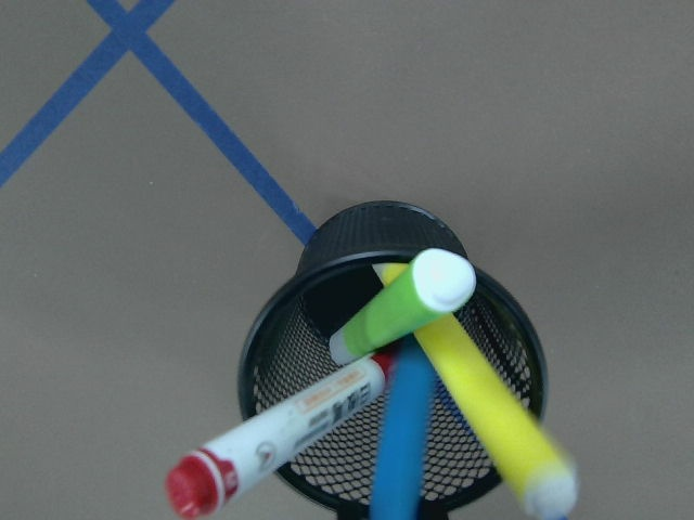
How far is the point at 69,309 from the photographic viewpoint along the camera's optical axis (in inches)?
9.80

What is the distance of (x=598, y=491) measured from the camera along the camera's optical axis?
0.865ft

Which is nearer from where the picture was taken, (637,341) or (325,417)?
(325,417)

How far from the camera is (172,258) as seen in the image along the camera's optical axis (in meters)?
0.239

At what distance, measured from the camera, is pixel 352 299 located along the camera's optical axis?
23.4cm

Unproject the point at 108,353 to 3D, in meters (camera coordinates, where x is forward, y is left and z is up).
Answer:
(0.255, 0.121, -0.049)

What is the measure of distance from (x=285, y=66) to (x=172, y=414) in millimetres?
183

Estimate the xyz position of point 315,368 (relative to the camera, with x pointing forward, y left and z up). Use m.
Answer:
(0.217, 0.014, -0.048)

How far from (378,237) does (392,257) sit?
21 millimetres

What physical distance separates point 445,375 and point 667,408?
17.2 centimetres

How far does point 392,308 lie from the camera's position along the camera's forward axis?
14.0 centimetres

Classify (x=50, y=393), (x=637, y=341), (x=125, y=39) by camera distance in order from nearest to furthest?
1. (x=125, y=39)
2. (x=637, y=341)
3. (x=50, y=393)

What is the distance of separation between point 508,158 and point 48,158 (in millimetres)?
207

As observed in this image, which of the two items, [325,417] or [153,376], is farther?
[153,376]

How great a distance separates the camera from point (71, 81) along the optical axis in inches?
8.59

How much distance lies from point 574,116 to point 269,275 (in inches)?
6.00

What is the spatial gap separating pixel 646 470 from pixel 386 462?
20.0cm

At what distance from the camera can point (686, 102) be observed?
0.208m

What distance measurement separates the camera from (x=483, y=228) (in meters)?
0.227

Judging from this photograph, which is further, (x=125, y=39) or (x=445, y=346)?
(x=125, y=39)

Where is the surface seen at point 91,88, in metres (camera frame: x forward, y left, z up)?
(0.219, 0.112, 0.075)

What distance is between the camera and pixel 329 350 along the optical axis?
236mm

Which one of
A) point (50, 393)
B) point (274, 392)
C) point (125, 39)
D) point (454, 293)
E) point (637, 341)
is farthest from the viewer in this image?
point (50, 393)
